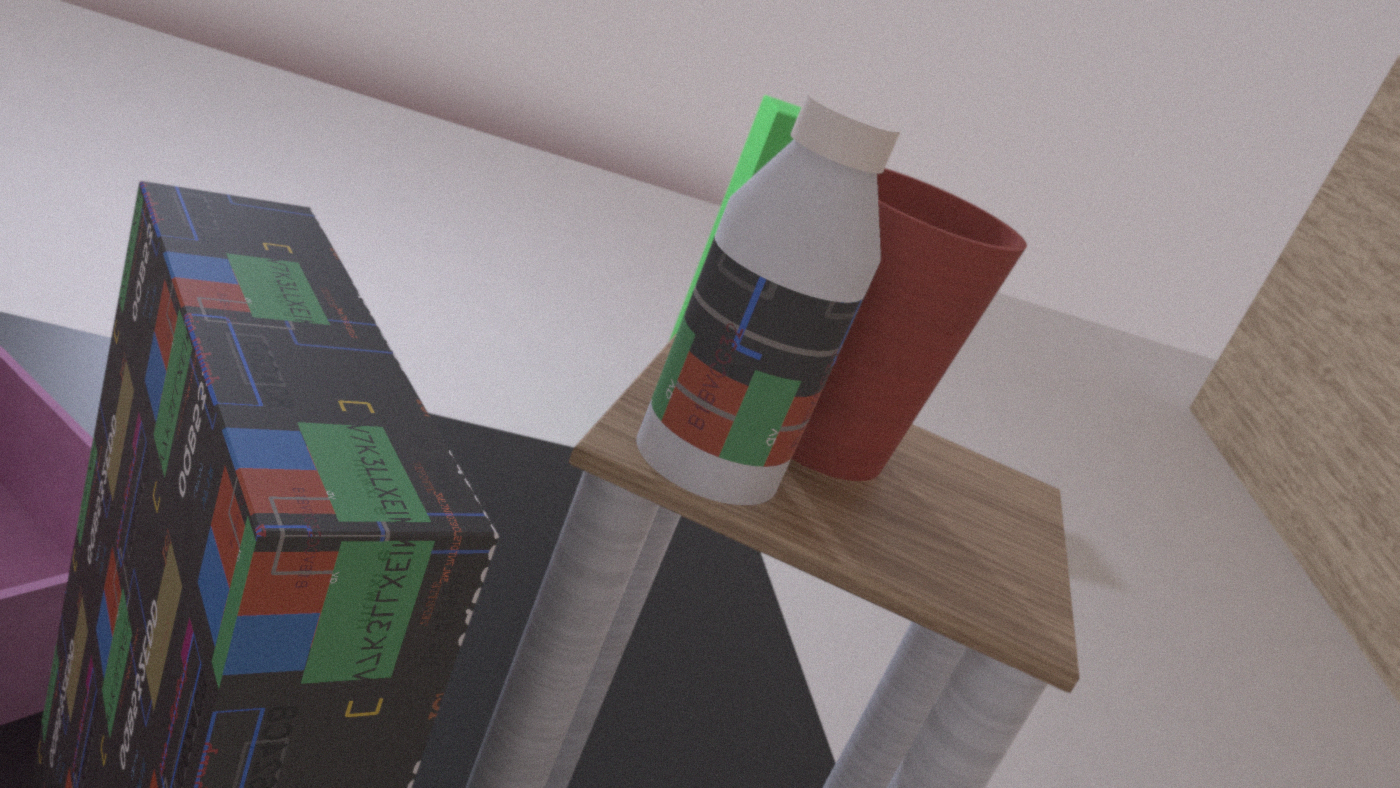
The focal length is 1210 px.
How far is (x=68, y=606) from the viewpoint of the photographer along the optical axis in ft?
1.49

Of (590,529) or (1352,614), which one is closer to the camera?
(590,529)

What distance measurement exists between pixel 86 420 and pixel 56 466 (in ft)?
0.44

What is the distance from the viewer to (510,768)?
434 mm

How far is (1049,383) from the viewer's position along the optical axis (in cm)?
467.7

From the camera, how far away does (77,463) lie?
628mm

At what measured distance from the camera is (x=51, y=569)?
635 mm

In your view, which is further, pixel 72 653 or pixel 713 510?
pixel 72 653

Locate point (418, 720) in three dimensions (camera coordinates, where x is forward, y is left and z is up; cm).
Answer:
(31.0, 7.2, -8.4)

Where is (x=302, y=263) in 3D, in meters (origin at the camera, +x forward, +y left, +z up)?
(0.384, 0.127, 0.042)

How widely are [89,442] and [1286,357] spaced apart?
4.57m

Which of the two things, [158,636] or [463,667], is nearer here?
[158,636]

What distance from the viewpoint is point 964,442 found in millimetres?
3787

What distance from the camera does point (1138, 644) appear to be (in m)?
2.99

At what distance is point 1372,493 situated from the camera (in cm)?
367.1

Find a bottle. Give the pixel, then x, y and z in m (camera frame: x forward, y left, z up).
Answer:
(771, 308), at (0.357, -0.021, 0.025)

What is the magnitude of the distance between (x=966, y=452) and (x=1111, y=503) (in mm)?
3497

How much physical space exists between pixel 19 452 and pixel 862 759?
48.1 centimetres
